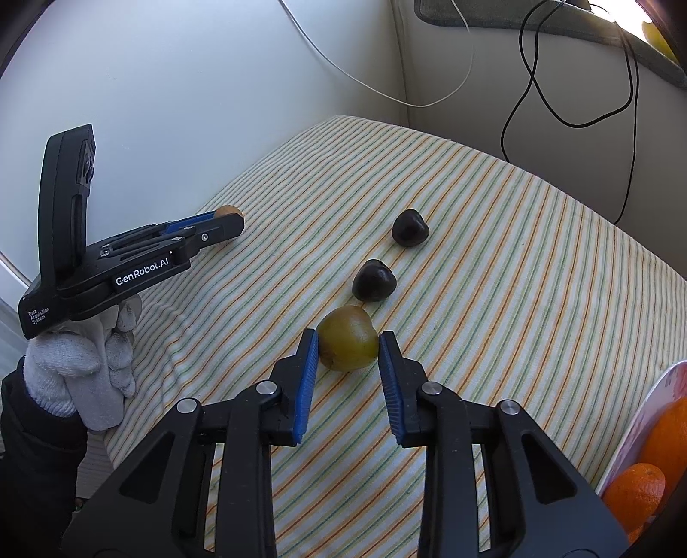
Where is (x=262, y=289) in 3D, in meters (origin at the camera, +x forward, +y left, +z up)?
(0.171, 0.054, -0.012)

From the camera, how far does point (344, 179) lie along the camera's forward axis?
0.22 metres

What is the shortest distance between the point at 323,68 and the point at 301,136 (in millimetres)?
106

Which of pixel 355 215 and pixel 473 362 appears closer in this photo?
pixel 473 362

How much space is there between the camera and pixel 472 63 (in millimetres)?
262

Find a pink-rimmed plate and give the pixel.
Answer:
(647, 405)

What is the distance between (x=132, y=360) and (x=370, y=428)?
0.625 feet

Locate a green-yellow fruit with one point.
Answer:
[348,350]

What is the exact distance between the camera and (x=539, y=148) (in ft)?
0.93

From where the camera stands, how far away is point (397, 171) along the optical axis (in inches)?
8.36

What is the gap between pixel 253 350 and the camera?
0.479 ft

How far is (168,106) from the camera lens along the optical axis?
17.7 cm

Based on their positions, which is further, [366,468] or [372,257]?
[372,257]

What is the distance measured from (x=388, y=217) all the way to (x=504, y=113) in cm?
30.3

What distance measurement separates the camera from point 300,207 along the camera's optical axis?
0.695 ft

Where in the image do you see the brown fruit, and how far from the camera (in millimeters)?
(227, 210), 192 millimeters

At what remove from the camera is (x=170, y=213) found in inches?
9.44

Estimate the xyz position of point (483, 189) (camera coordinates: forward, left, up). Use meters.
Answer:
(0.181, -0.110, 0.065)

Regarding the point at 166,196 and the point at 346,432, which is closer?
the point at 346,432

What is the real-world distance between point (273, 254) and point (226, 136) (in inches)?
6.57
